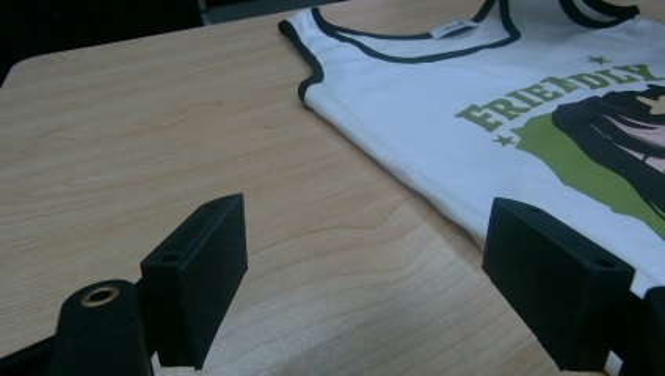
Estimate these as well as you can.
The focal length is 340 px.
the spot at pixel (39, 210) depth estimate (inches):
7.0
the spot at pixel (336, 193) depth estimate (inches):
7.1
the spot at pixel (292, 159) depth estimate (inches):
8.0
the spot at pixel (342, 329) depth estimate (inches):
5.0
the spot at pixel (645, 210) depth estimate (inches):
6.2
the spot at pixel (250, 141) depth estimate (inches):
8.6
